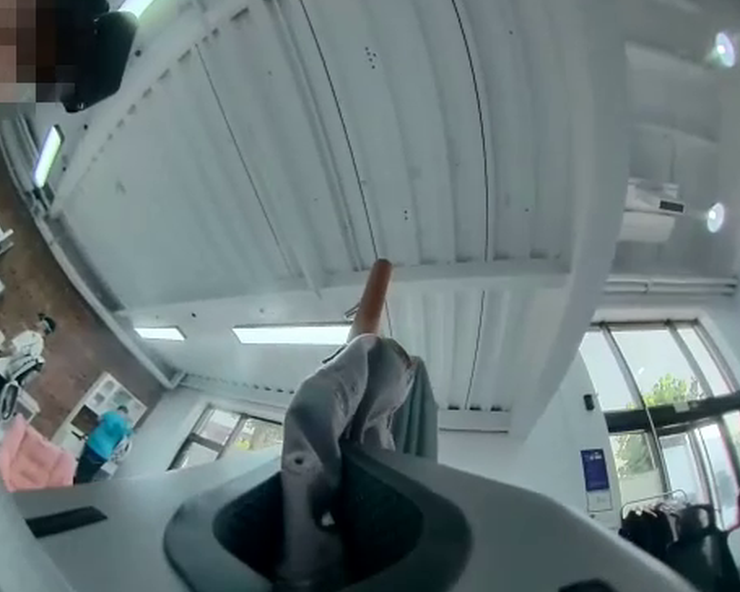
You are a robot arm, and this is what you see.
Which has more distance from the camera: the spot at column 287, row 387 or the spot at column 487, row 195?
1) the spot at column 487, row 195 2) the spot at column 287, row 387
2)
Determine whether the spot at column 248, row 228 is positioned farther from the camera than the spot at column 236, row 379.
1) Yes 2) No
2)
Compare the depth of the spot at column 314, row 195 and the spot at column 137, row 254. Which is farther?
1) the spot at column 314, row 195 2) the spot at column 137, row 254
2)
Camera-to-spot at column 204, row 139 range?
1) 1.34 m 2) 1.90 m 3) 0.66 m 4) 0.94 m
1)
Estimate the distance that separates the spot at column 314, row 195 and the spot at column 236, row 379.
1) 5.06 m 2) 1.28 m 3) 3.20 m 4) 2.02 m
3)
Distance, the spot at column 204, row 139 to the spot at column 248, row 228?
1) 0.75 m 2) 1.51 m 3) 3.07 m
1)
